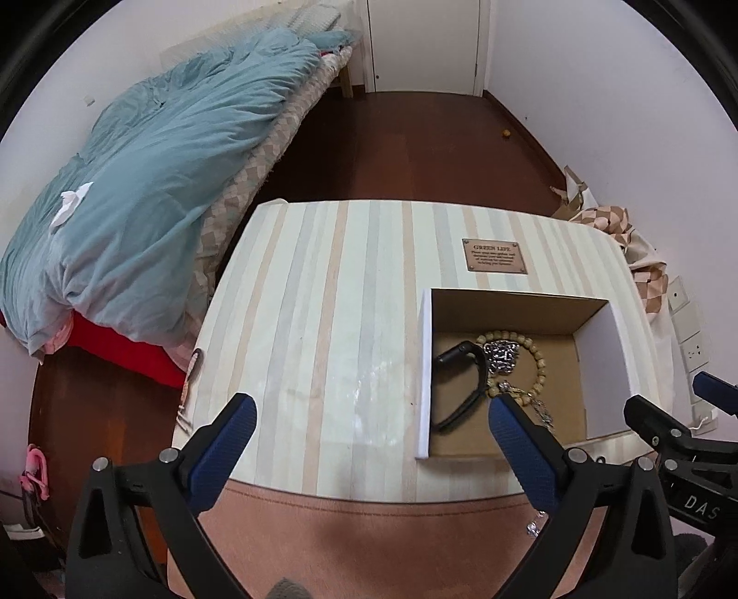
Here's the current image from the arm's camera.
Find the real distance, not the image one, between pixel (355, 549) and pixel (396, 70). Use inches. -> roughly 96.7 in
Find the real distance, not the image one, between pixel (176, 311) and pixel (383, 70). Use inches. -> roughly 88.2 in
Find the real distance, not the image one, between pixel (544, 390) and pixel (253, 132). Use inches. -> roughly 23.6 in
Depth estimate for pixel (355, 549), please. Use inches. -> It's roughly 6.8 in from the lens.
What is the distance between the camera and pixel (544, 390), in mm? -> That's 225 mm.
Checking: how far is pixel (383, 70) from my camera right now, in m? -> Roughly 1.555 m.
